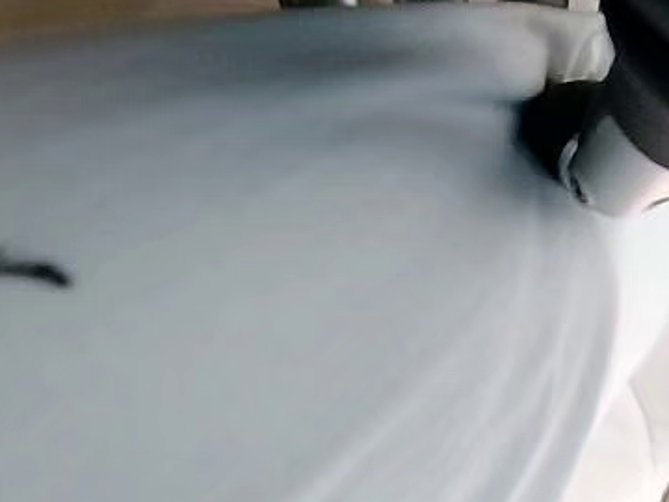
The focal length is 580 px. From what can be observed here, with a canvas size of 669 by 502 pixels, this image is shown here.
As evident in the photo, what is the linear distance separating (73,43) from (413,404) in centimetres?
9.0

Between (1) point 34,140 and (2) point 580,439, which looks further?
(2) point 580,439

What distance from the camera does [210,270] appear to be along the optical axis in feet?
0.345

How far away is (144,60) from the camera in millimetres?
102

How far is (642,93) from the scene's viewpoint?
3.23 inches

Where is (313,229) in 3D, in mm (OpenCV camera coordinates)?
(-4, -4, 112)

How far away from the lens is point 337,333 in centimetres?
11.6

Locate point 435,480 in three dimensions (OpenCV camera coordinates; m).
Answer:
(0.022, 0.050, 0.128)

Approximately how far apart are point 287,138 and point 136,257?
1.26 inches

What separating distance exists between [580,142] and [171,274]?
7.9 centimetres

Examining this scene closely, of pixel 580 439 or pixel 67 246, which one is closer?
pixel 67 246

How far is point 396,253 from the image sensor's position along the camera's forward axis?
11.9 cm

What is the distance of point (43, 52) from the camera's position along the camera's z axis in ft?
0.326

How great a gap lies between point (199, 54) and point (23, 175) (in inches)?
1.28

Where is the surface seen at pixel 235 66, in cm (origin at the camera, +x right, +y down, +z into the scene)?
(-1.7, -3.3, 10.5)

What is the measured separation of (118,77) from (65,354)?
4.4 cm

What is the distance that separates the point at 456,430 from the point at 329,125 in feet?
0.233

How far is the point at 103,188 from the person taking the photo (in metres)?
0.099

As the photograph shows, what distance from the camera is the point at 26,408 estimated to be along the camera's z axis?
0.098m

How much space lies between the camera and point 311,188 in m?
0.111
